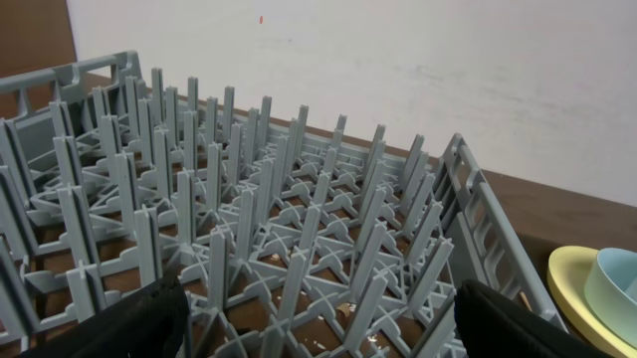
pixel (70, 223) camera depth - 8.8 in
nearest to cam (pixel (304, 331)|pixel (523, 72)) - pixel (304, 331)
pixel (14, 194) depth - 9.1 in
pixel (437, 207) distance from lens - 11.4 in
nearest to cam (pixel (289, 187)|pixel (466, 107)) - pixel (289, 187)
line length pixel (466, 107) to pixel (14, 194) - 23.6 in
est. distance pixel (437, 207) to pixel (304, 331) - 6.1 in
